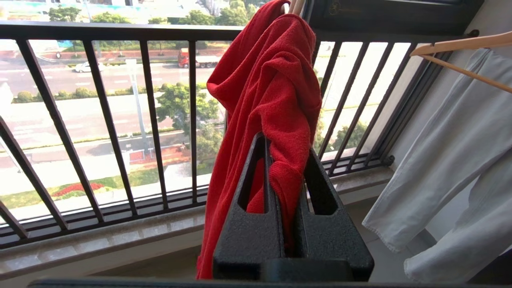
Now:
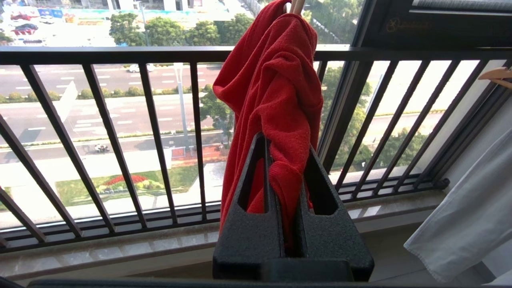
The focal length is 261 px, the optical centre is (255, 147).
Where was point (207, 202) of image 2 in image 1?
[168, 192]
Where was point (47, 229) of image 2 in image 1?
out of view
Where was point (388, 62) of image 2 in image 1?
[333, 43]
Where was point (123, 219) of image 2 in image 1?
[77, 216]
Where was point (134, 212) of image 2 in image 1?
[89, 207]
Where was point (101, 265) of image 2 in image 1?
[54, 266]
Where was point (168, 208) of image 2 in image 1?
[126, 201]
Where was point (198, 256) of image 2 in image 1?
[161, 247]
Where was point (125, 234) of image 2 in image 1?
[79, 230]
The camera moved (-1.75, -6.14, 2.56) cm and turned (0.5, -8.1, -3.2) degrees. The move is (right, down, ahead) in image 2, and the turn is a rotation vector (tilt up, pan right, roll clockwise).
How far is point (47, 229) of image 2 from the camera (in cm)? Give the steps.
Same point in image 1: out of view, so can't triangulate
Estimated depth ≈ 108.6 cm
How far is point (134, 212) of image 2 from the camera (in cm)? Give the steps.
Same point in image 1: (89, 207)
Lens distortion: small
With the camera's turn undone = (89, 207) rotated by (-0.5, 8.1, 3.2) degrees = (134, 197)
Disparity in y = 197 - 212 = -15 px
Pixels from centre = 197 - 147 = 50 px
Depth = (focal length × move down - pixels from centre × move ahead) / disparity = (261 × (-6.14) - 50 × 2.56) / (-15) = (-1602.54 - 128) / (-15) = -1730.54 / (-15) = 115.4 cm
